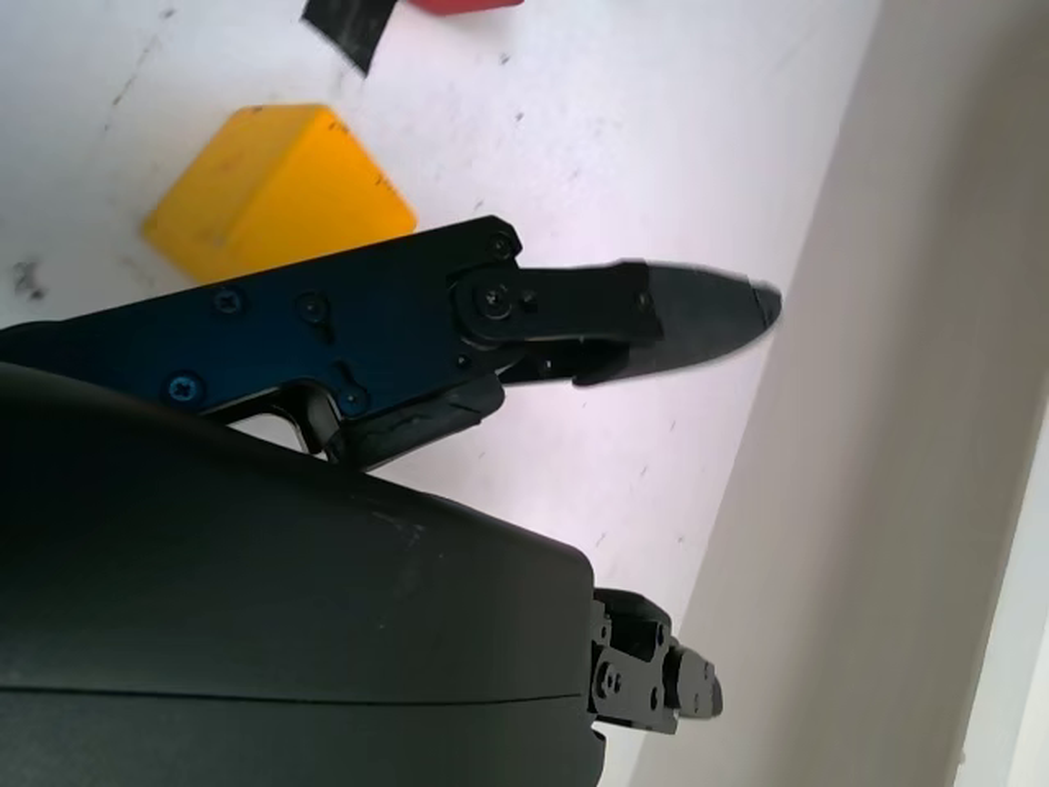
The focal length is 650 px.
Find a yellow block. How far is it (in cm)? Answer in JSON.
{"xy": [276, 186], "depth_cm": 16.3}
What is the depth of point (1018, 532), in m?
0.550
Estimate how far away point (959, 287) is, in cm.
81.9
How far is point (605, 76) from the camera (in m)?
0.349
